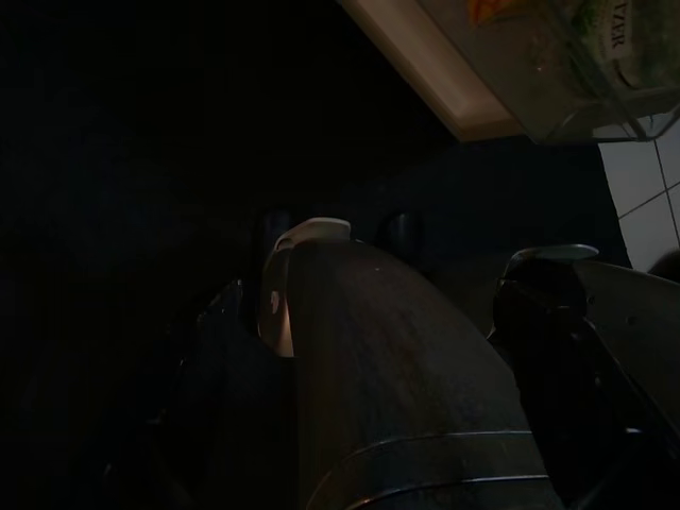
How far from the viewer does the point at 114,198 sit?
0.602 m

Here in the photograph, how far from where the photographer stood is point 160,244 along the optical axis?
2.051 ft

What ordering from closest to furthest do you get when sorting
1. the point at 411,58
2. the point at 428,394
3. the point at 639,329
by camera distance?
the point at 428,394, the point at 639,329, the point at 411,58

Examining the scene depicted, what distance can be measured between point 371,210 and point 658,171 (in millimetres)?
603

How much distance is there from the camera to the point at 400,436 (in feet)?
0.381

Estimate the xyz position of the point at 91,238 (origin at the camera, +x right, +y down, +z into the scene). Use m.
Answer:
(-0.355, -0.021, 0.604)

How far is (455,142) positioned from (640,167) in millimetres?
413

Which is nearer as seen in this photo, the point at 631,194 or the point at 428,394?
the point at 428,394

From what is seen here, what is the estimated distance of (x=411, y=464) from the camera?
0.348 ft

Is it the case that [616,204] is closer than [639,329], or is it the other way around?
[639,329]

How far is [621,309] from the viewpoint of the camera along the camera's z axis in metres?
0.287

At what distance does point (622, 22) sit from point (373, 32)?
371 mm

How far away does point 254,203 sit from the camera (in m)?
0.647

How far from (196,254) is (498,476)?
0.601 metres

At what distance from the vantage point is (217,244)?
644 millimetres

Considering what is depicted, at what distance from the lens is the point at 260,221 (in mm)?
651

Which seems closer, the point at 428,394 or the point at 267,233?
the point at 428,394

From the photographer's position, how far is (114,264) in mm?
615

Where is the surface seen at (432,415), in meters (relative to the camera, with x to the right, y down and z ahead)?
(0.024, 0.045, 0.119)

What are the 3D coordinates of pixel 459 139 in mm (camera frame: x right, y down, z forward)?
(175, -174, 661)

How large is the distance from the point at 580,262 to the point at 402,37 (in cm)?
39.5

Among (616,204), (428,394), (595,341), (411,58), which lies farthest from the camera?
(616,204)

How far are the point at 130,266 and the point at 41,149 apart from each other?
19.1cm
